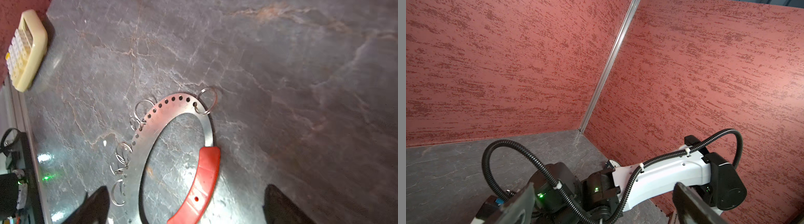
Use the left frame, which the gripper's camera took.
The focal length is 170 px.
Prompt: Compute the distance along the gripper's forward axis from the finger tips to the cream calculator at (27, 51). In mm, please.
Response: About 270 mm

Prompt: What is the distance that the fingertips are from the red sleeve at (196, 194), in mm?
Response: About 52 mm

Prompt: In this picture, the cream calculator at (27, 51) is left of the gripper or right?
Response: Left

